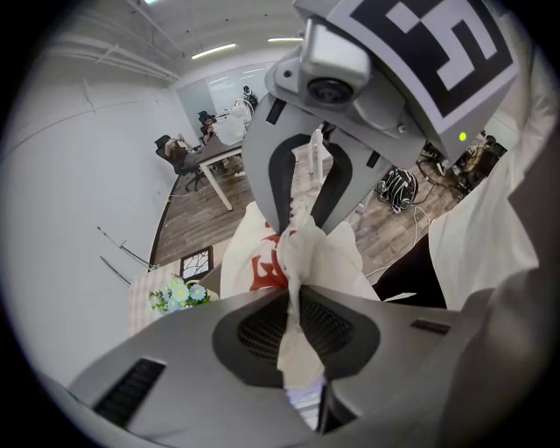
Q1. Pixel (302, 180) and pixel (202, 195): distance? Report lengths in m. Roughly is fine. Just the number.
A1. 1.6

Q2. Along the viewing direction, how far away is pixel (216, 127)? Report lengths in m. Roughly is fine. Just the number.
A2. 1.1

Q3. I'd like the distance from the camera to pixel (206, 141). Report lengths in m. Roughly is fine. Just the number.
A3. 2.0

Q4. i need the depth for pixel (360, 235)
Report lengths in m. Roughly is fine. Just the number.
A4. 1.2

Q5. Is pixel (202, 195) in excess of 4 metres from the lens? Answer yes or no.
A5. no

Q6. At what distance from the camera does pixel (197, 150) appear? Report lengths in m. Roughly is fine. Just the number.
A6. 1.9

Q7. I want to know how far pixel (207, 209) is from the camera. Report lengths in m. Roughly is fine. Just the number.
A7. 1.7

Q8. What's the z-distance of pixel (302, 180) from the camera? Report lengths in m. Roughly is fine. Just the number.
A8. 1.9

